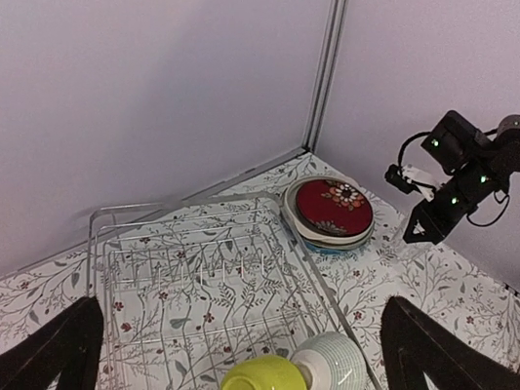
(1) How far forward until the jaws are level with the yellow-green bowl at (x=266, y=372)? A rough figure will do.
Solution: about 11cm
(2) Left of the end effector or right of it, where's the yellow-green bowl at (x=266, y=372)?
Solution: right
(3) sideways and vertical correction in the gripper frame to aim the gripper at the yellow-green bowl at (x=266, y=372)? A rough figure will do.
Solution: right 3cm / down 26cm
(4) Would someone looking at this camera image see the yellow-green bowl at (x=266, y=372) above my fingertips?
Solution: no
